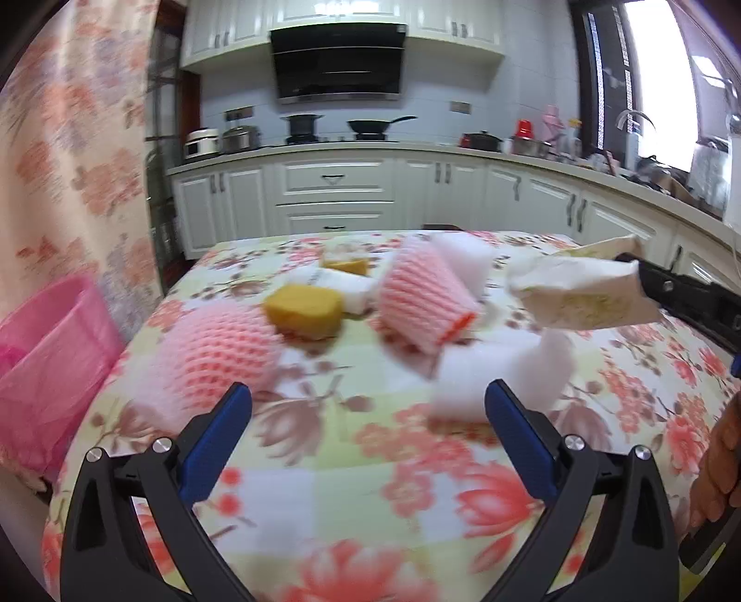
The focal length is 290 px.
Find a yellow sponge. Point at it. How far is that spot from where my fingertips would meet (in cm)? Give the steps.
Where the fingertips would meet: at (368, 379), depth ≈ 13.1 cm
Yellow sponge: at (310, 312), depth ≈ 23.5 cm
Ahead = object depth − fingertip depth = 23.5 − 13.1 = 10.4 cm
Right of the fingertips ≈ -4.9 cm
Down from the fingertips ≈ -2.9 cm
Straight-line distance = √(ahead² + right² + down²) = √(10.4² + (-4.9)² + (-2.9)²) = 11.9 cm
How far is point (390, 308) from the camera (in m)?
0.225
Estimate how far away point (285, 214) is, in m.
1.664
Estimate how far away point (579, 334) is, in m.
0.249
